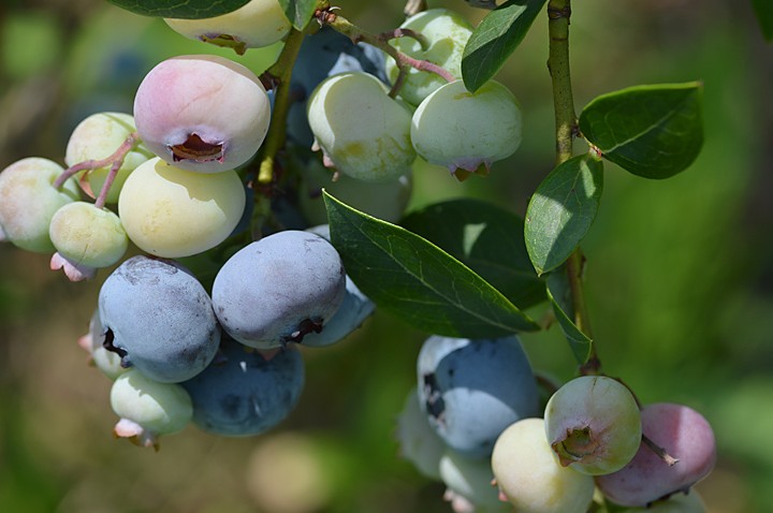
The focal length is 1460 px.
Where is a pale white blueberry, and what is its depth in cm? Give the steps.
Pixel: (202, 113)
Opposite edges: (134, 101), (267, 123)
Size in pixels = √((267 − 134)² + (123 − 101)²) = 135 px
Actual size ≈ 1.5 cm
Distance = focal length × actual size / size in pixels = 1460 × 1.5 / 135 = 16.2 cm
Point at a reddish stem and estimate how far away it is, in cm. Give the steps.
Pixel: (100, 162)
Opposite edges: (54, 185), (139, 140)
Size in pixels = √((139 − 54)² + (185 − 140)²) = 96 px
Actual size ≈ 1.1 cm
Distance = focal length × actual size / size in pixels = 1460 × 1.1 / 96 = 16.7 cm
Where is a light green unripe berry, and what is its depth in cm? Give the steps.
Pixel: (179, 208)
Opposite edges: (118, 209), (244, 207)
Size in pixels = √((244 − 118)² + (209 − 207)²) = 126 px
Actual size ≈ 1.4 cm
Distance = focal length × actual size / size in pixels = 1460 × 1.4 / 126 = 16.2 cm
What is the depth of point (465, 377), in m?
0.185
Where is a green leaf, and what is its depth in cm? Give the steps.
Pixel: (419, 278)
Opposite edges: (329, 218), (535, 330)
Size in pixels = √((535 − 329)² + (330 − 218)²) = 234 px
Actual size ≈ 2.8 cm
Distance = focal length × actual size / size in pixels = 1460 × 2.8 / 234 = 17.5 cm
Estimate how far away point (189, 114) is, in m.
0.156
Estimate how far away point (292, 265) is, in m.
0.160
